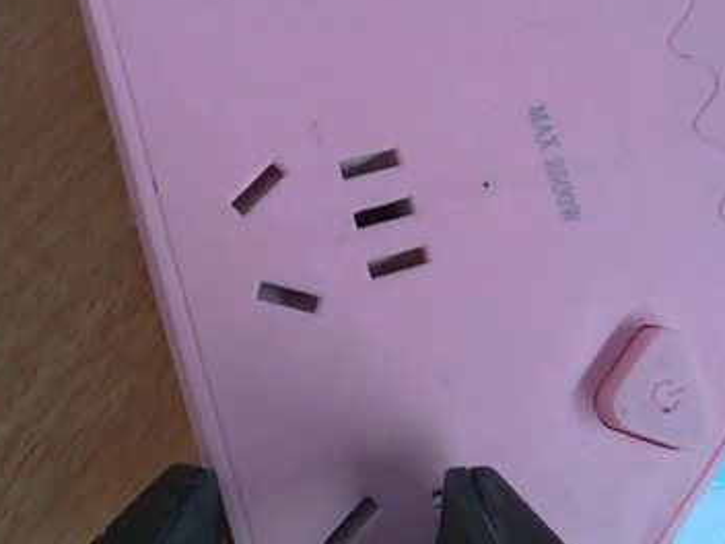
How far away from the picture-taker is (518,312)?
3.89 inches

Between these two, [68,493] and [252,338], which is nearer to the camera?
[252,338]

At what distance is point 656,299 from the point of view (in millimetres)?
103

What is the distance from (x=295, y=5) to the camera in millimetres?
100

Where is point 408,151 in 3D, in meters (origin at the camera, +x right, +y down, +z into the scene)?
(0.006, -0.015, 0.099)

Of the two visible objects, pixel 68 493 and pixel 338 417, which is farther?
pixel 68 493

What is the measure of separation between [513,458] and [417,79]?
48mm

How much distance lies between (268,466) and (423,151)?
0.04 m

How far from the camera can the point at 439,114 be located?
10.1cm

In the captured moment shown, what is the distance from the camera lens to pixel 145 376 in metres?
0.14

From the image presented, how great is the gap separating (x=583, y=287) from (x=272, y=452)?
0.04 meters

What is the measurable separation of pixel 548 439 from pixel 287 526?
0.03 m

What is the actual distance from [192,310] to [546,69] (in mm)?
55

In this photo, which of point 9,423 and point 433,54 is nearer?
point 433,54

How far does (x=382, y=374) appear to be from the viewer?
9.5cm

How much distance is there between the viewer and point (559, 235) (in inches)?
3.98

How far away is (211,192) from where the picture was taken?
96mm

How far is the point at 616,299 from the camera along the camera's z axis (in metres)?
0.10

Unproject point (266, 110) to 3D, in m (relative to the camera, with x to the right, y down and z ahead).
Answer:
(-0.012, -0.020, 0.098)

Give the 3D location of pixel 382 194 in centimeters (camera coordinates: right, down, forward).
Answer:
(0.2, -0.9, 9.8)
